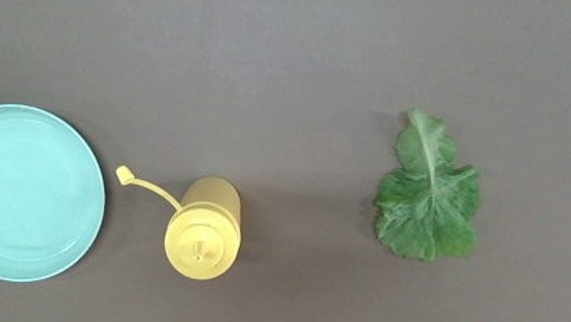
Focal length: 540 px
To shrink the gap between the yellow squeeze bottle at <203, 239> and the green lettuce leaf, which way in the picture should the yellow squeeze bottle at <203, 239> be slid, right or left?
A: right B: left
A
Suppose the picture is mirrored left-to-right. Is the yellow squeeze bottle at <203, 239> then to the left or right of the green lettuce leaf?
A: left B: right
B
